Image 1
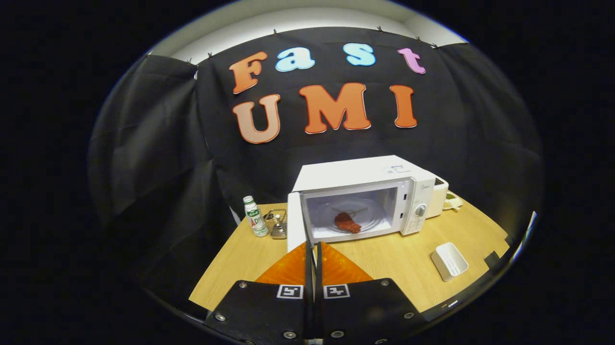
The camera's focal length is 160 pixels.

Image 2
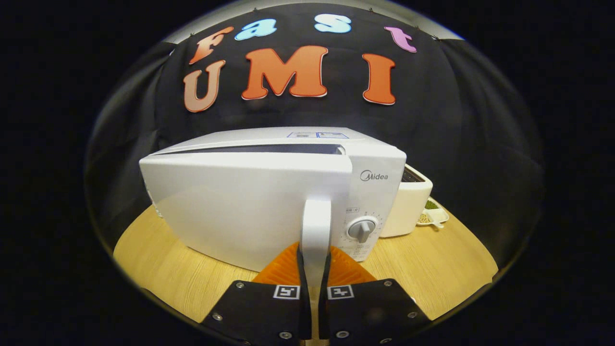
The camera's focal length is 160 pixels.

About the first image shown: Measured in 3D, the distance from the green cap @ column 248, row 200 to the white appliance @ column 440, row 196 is 0.710 m.
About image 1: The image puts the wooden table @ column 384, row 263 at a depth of 0.361 m.
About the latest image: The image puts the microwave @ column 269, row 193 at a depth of 0.132 m.
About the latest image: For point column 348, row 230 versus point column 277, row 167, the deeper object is point column 348, row 230.
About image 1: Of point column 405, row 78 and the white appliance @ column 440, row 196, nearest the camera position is the white appliance @ column 440, row 196.
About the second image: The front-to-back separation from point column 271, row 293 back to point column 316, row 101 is 0.497 m.
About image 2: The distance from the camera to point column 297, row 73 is 0.498 m.
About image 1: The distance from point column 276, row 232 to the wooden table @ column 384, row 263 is 0.403 m.
